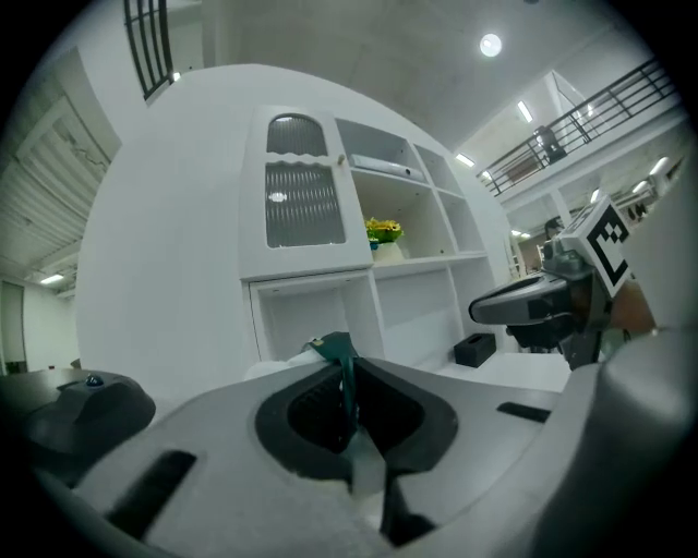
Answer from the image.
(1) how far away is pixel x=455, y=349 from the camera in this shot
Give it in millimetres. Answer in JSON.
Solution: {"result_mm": 688}
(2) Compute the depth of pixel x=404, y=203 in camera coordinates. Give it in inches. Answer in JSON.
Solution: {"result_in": 27.7}
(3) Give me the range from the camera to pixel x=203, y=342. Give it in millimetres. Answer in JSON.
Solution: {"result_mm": 403}
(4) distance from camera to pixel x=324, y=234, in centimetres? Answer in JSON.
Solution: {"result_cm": 37.2}
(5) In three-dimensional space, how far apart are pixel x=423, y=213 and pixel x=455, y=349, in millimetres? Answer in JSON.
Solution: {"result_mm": 667}
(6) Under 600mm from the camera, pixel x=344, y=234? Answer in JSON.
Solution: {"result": true}
